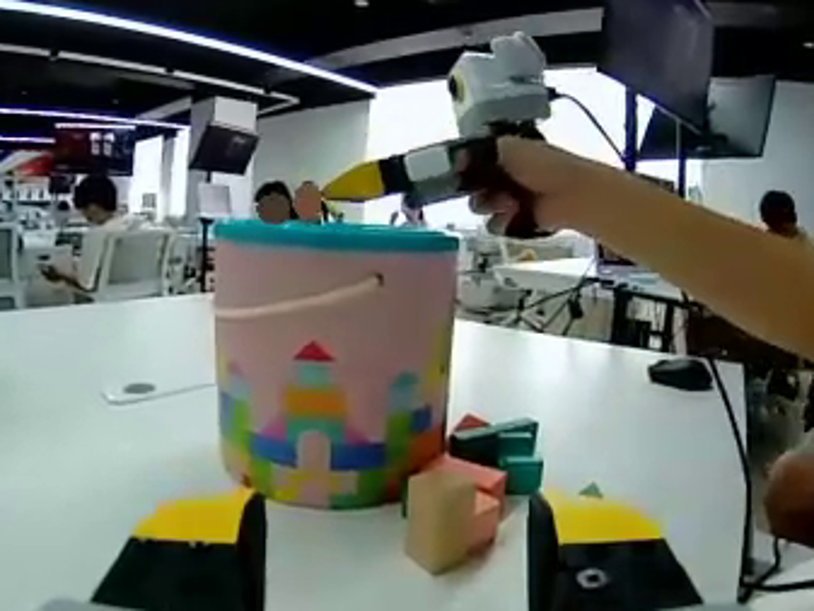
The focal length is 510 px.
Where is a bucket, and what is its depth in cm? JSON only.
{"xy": [332, 310], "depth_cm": 32.5}
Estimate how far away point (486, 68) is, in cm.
36.7
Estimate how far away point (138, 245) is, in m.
2.460
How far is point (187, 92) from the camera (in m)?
6.020
